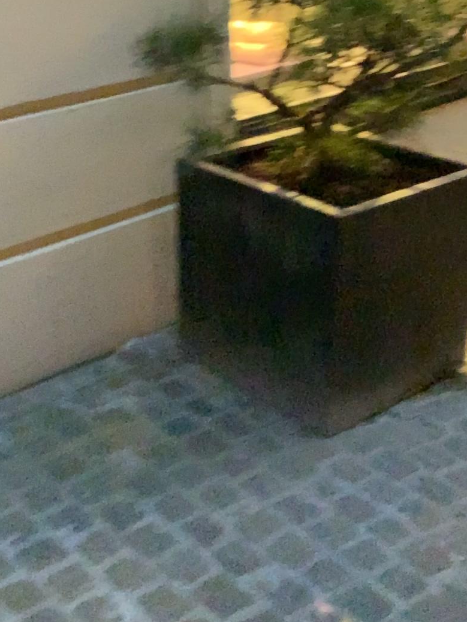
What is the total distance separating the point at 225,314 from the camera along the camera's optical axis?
2620 mm

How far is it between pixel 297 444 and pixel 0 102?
1.13m

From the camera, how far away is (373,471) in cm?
236

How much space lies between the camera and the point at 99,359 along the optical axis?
2791 millimetres

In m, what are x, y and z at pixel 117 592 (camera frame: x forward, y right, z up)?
(1.95, -0.23, -0.55)

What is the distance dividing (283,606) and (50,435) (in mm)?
803

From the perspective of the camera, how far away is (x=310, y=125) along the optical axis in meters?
2.40

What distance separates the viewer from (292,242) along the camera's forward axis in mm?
2337

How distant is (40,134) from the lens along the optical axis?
2476 millimetres

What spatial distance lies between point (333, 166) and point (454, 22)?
1.50ft

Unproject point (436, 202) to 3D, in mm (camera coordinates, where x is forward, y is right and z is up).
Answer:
(2491, 521, 282)

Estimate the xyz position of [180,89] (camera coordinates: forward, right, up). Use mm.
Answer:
(2755, -155, 647)

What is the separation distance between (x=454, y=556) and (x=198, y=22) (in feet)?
5.25

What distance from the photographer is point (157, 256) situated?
2852mm

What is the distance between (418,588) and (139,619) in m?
0.55

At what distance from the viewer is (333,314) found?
234 centimetres

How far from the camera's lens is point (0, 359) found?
2.58 meters
